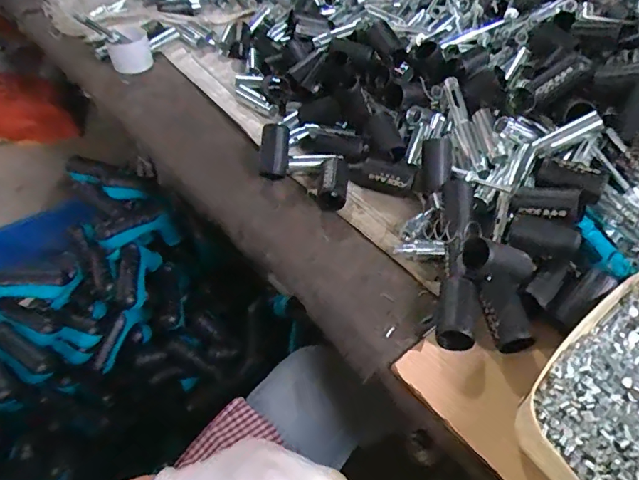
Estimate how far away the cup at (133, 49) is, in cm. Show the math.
Edge pixels: (130, 25), (130, 74)
Physical size: about 8.1 cm
Size in the image = 74 - 25 = 49 px
Focal length: about 460 px
Depth = focal length * physical size / size in the image = 460 * 8.1 / 49 = 76.0 cm
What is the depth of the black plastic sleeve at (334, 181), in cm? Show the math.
Edge pixels: (336, 157), (329, 211)
Physical size: about 6.5 cm
Size in the image = sqrt((336 - 329)^2 + (211 - 157)^2) = 54 px
Depth = focal length * physical size / size in the image = 460 * 6.5 / 54 = 55.4 cm
